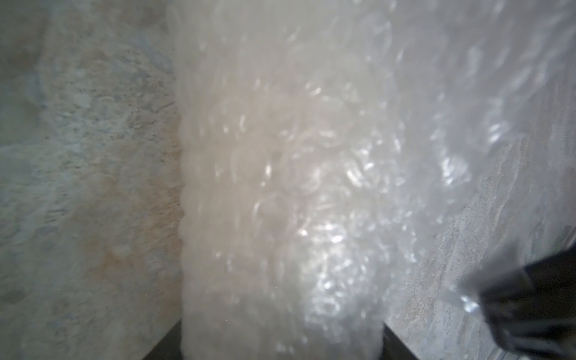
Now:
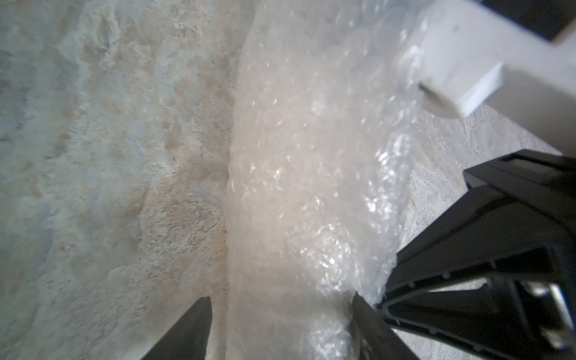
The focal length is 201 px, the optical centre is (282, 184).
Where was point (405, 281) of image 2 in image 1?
moved
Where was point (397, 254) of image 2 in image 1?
moved
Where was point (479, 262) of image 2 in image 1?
moved
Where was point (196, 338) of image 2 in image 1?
on the gripper
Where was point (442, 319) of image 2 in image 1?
moved
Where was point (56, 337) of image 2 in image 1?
out of view
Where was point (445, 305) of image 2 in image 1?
moved
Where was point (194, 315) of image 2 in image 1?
on the gripper
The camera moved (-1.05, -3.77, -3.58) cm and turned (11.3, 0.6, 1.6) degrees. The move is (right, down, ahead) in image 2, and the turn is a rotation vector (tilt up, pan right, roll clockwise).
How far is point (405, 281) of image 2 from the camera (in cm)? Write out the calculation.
Same point in image 1: it moved, so can't triangulate
Estimated depth: about 9.4 cm
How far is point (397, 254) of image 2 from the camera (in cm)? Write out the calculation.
Same point in image 1: it moved, so can't triangulate
Estimated depth: about 10.6 cm
